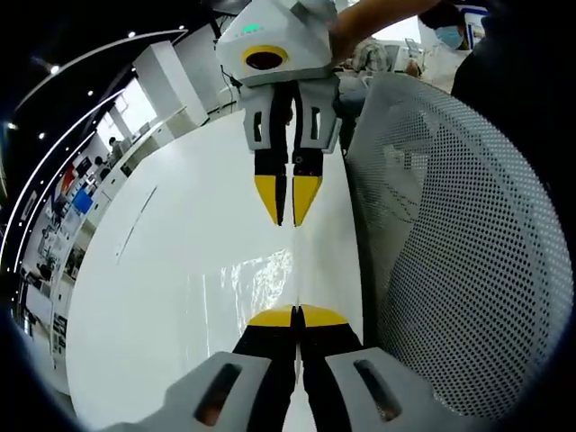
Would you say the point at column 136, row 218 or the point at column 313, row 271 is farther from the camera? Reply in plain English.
Farther: the point at column 136, row 218
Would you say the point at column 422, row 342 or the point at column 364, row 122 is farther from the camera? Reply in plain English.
Farther: the point at column 364, row 122
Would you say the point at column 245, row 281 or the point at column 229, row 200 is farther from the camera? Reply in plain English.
Farther: the point at column 229, row 200
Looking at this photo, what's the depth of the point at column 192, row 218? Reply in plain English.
Close to 0.340 meters.
